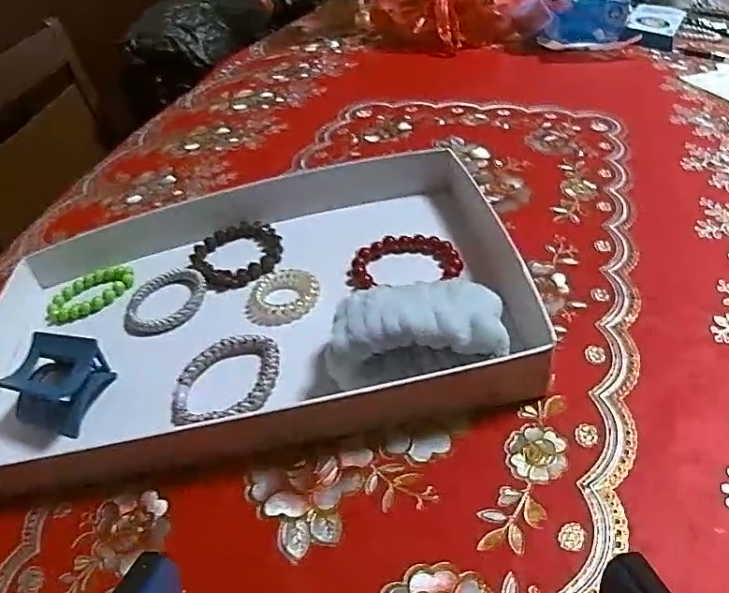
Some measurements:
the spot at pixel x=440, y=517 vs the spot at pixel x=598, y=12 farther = the spot at pixel x=598, y=12
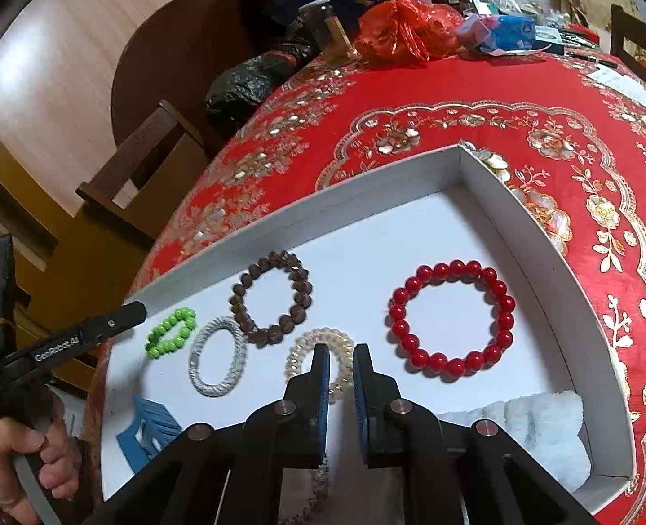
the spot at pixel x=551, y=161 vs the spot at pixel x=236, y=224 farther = the spot at pixel x=236, y=224
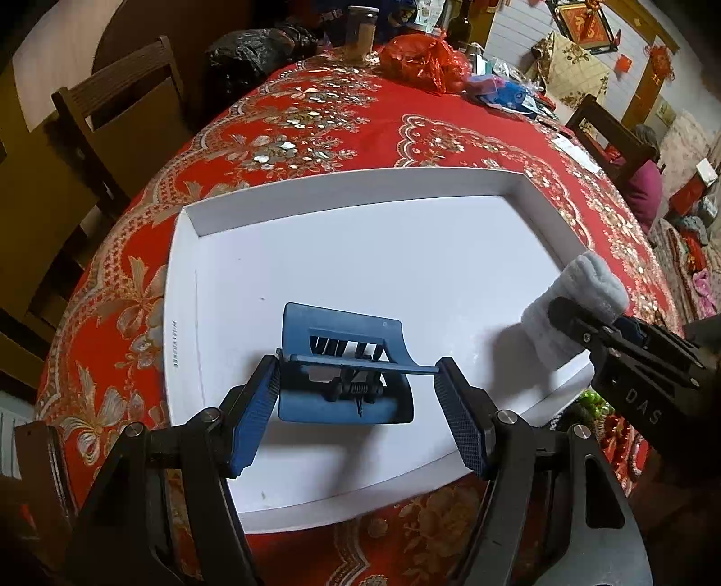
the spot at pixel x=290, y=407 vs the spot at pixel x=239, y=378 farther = the spot at pixel x=239, y=378
